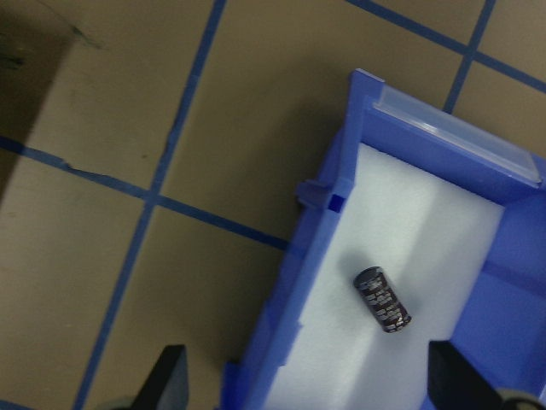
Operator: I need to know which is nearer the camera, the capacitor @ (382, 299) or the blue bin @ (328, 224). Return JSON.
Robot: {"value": "blue bin"}
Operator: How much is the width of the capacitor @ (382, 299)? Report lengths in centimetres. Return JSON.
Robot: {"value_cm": 2.9}
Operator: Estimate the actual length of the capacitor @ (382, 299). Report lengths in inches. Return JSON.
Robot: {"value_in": 2.6}
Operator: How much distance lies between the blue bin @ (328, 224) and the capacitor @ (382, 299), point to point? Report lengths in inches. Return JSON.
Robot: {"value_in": 6.0}
